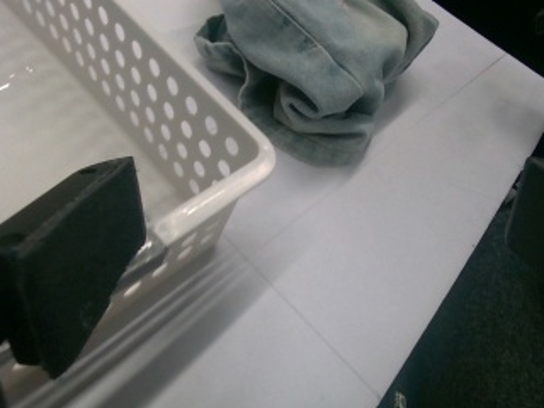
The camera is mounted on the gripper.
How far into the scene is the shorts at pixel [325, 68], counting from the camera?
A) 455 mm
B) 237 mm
B

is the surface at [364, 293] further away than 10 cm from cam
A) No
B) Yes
B

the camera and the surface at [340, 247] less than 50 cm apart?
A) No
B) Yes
B

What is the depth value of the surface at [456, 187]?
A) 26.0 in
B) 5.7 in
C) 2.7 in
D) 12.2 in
D

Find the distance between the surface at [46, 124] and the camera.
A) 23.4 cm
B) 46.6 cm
A

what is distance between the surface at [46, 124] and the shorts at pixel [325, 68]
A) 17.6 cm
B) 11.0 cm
A

